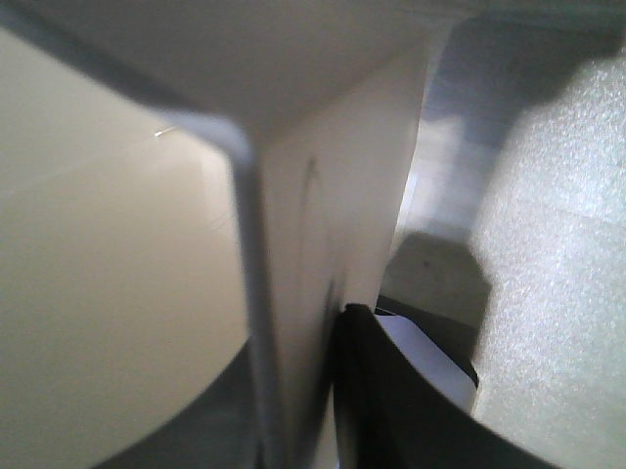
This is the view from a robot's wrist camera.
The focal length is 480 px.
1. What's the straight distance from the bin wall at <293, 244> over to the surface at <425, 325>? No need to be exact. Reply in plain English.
I'd say 75 cm.
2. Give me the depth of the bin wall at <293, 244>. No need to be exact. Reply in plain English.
It's about 8 cm away.
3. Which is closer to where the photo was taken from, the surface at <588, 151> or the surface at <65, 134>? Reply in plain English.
The nearer one is the surface at <65, 134>.
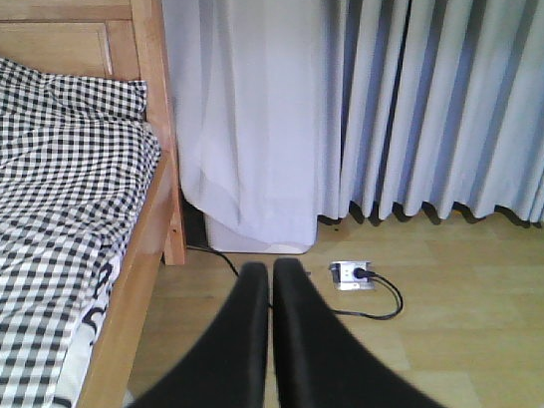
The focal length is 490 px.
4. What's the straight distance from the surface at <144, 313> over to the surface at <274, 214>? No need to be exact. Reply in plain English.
I'd say 55 cm.
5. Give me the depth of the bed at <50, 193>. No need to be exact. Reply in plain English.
It's about 90 cm away.
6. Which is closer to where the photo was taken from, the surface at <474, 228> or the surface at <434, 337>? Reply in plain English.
The nearer one is the surface at <434, 337>.
